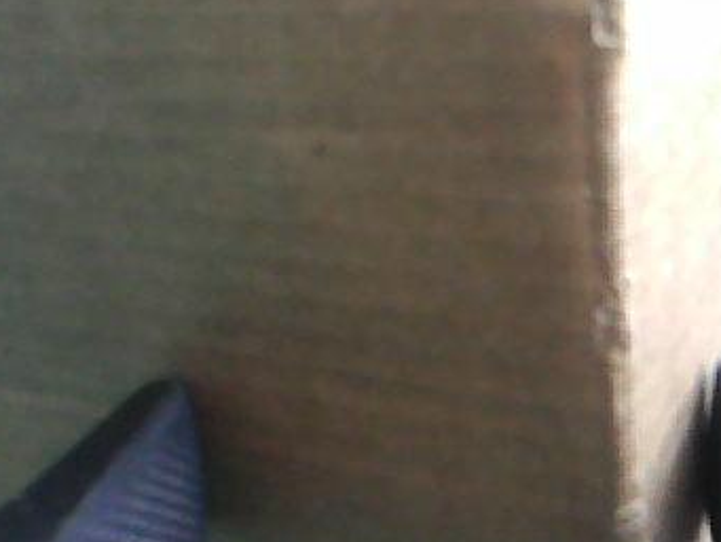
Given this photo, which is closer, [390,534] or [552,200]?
[552,200]

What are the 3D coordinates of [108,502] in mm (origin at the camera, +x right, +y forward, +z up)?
(-22, 96, -20)

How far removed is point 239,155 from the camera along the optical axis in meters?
0.103

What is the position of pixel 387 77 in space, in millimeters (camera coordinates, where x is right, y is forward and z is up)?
(2, 91, 17)

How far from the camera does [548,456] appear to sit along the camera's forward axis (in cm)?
10.0

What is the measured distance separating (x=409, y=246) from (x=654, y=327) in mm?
25

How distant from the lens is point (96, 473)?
0.098 meters

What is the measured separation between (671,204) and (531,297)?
19 millimetres

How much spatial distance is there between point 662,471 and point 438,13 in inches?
2.04

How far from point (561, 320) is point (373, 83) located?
0.088 ft

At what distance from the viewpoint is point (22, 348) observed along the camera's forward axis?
0.132m

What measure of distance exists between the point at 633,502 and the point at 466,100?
0.041 m

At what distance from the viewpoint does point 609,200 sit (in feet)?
0.283

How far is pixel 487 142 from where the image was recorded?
0.291ft

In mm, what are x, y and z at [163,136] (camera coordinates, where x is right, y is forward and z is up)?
(-20, 107, 14)

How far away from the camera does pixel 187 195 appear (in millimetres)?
109

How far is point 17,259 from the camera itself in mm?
126

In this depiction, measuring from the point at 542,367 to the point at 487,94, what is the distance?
26mm

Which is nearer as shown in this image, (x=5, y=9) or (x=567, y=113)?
(x=567, y=113)

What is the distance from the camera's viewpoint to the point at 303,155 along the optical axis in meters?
0.099
